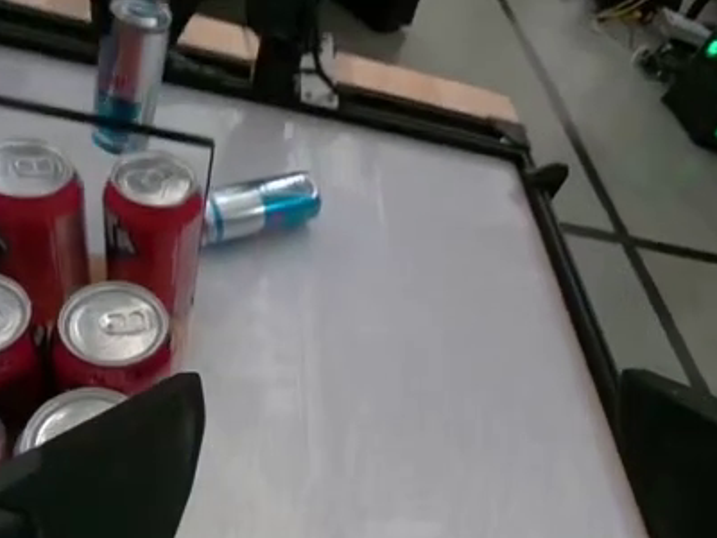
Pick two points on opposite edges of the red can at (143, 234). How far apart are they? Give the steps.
Physical size ≈ 6.0 cm
Edge pixels: (106, 234), (199, 234)
Size in the image = 199 − 106 = 93 px
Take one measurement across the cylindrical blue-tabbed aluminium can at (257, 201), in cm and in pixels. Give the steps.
Physical size ≈ 4.7 cm
Edge pixels: (253, 182), (263, 229)
Size in the image = √((263 − 253)² + (229 − 182)²) = 48 px
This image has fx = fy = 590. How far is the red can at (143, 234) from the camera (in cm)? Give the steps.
Distance = focal length × physical size ÷ size in the image = 590 × 6.0 ÷ 93 = 38.1 cm
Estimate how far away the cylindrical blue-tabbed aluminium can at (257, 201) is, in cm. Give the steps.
Distance = focal length × physical size ÷ size in the image = 590 × 4.7 ÷ 48 = 57.8 cm
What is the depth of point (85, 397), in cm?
27.6
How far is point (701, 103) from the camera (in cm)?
345.6
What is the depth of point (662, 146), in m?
3.250
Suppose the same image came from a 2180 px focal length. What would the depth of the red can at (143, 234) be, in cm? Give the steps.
Distance = focal length × physical size ÷ size in the image = 2180 × 6.0 ÷ 93 = 140.6 cm
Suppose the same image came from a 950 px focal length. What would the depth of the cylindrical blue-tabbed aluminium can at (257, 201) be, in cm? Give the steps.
Distance = focal length × physical size ÷ size in the image = 950 × 4.7 ÷ 48 = 93.0 cm
